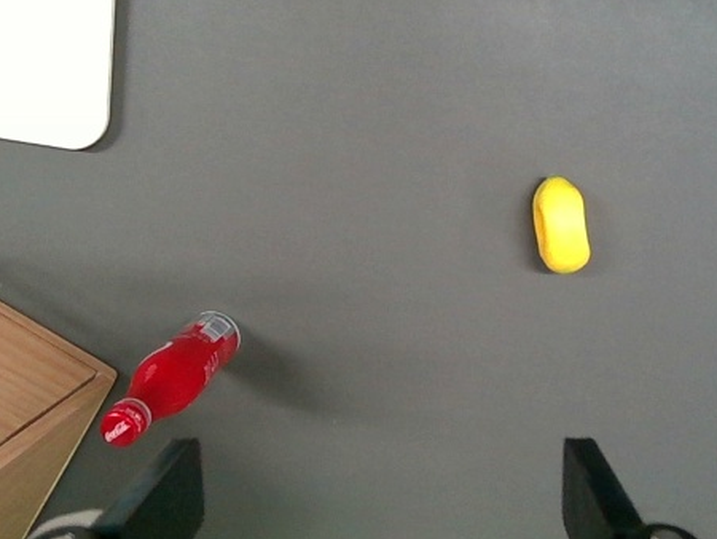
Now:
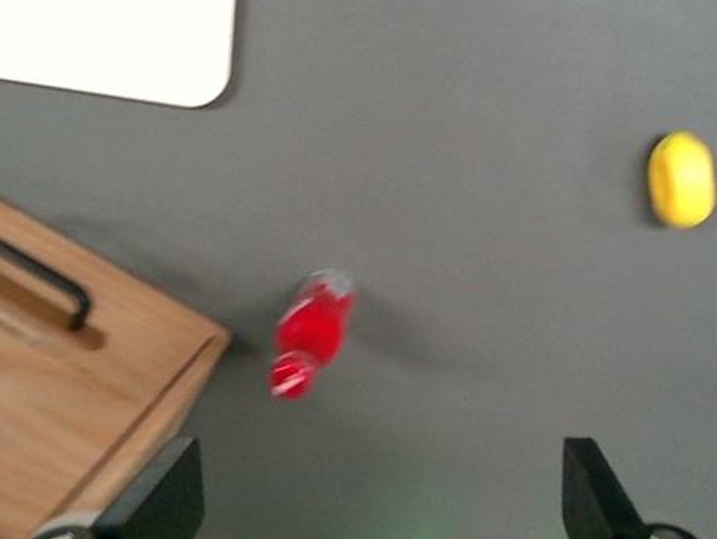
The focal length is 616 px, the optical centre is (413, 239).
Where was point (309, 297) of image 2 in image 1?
[177, 339]
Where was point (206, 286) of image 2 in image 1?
[93, 325]
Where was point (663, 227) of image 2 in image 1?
[545, 271]
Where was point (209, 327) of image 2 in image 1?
[92, 367]
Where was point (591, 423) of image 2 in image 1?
[486, 470]
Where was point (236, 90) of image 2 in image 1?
[118, 133]
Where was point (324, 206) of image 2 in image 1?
[206, 247]
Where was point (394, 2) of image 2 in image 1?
[268, 47]
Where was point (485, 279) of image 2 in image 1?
[370, 322]
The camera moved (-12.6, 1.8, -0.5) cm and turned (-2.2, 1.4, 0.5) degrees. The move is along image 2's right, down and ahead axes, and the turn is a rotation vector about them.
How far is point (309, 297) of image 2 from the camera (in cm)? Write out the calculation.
Same point in image 1: (177, 339)
Lens distortion: small
With the camera's turn undone = (177, 339) rotated by (2.2, -1.4, -0.5) degrees = (162, 318)
Disparity in x = 162 - 309 = -147 px
Pixels from centre = 162 - 413 = -251 px
Depth = (focal length × move right - pixels from centre × move ahead) / disparity = (616 × (-12.6) - (-251) × (-0.5)) / (-147) = (-7761.6 - 125.5) / (-147) = -7887.1 / (-147) = 53.7 cm
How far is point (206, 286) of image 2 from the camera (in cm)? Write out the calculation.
Same point in image 1: (93, 325)
Lens distortion: small
With the camera's turn undone = (93, 325) rotated by (2.2, -1.4, -0.5) degrees = (76, 305)
Disparity in x = 76 - 206 = -130 px
Pixels from centre = 76 - 413 = -337 px
Depth = (focal length × move right - pixels from centre × move ahead) / disparity = (616 × (-12.6) - (-337) × (-0.5)) / (-130) = (-7761.6 - 168.5) / (-130) = -7930.1 / (-130) = 61.0 cm
